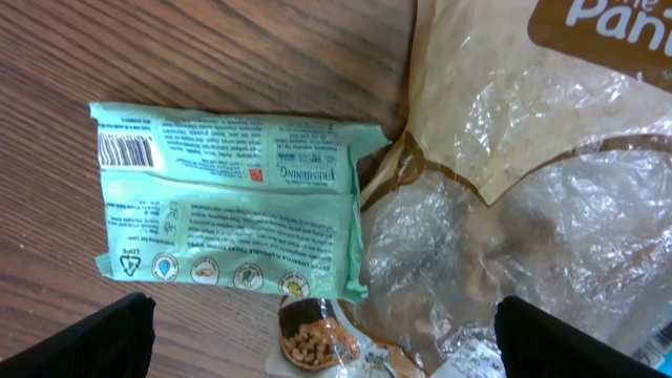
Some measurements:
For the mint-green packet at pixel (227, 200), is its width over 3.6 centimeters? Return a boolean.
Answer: True
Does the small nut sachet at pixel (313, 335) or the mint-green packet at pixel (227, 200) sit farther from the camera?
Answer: Comparing the mint-green packet at pixel (227, 200) and the small nut sachet at pixel (313, 335), the more distant object is the small nut sachet.
